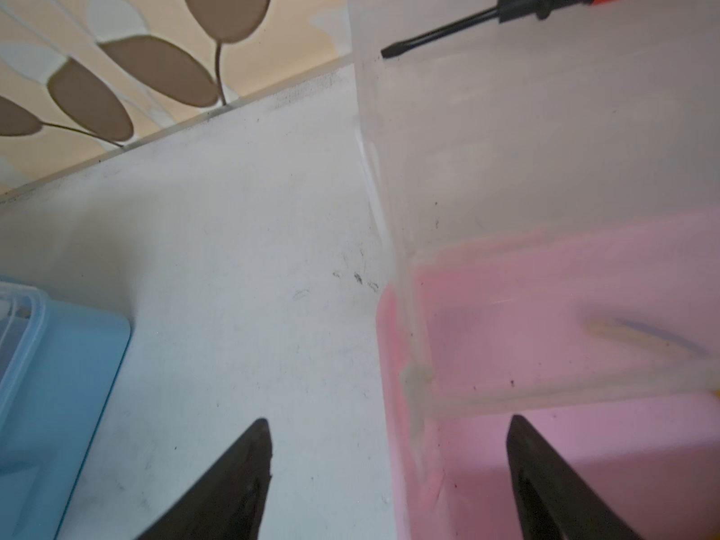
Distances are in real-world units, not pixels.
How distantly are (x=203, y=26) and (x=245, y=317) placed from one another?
0.867 ft

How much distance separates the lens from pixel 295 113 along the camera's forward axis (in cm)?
31.3

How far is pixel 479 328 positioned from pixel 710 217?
0.152 m

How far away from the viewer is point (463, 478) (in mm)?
174

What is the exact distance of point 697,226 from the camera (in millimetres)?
172

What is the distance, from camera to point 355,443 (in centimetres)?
19.8

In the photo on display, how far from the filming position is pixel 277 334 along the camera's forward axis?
24.1 cm

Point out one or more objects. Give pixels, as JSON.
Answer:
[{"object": "screwdriver", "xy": [447, 28]}]

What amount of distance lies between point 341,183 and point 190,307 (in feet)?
0.553

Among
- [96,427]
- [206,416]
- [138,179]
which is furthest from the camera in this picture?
[138,179]

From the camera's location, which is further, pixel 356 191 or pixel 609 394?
pixel 356 191

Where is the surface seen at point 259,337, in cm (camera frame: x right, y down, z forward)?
(-7.9, 5.0, 24.6)

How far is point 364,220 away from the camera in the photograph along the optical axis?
247mm

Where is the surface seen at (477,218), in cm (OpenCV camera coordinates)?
(8.7, -3.5, 21.7)

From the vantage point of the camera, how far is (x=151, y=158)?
1.202 feet

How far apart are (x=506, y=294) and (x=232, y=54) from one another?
0.344 metres

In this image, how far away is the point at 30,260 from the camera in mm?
377

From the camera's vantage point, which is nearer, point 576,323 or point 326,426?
point 576,323
